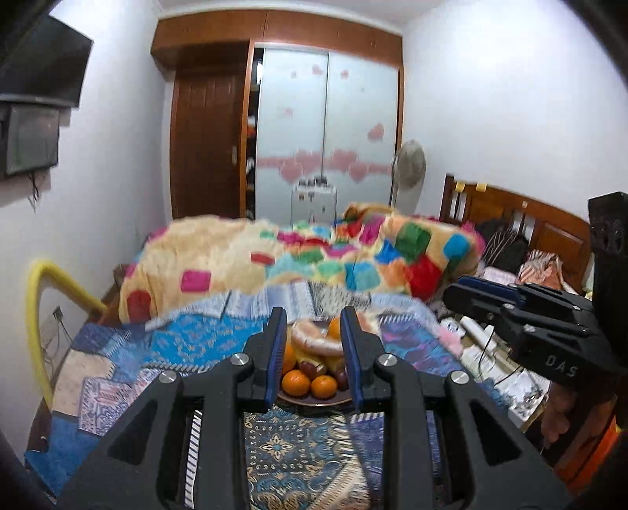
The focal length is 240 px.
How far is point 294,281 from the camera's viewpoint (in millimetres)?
633

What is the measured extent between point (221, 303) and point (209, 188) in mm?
2318

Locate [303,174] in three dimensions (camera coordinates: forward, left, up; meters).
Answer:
(2.137, 0.100, 0.720)

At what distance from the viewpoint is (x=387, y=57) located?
1.80 metres

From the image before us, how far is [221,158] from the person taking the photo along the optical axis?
7.889 feet

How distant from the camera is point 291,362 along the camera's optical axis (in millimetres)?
299

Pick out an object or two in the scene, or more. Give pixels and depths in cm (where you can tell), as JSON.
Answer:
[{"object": "yellow padded rail", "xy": [35, 314]}, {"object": "fan", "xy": [410, 164], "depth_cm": 176.6}, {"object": "colourful checked blanket", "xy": [314, 254], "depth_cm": 87.4}, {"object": "dark plate", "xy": [314, 401], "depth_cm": 26.9}]

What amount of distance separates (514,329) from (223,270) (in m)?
0.70

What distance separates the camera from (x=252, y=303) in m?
0.59

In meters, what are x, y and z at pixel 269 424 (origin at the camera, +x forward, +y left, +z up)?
(0.243, 0.057, -0.215)

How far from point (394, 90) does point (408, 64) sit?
1.174 feet

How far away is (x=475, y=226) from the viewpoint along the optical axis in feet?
4.32

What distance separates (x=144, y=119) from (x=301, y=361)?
2498mm

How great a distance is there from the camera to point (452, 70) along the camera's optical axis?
49.57 inches

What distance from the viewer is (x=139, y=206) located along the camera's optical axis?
5.797 ft

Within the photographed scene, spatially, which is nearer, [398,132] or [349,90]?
[349,90]

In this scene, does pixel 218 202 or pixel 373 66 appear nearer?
pixel 373 66

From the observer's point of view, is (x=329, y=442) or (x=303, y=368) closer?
(x=329, y=442)
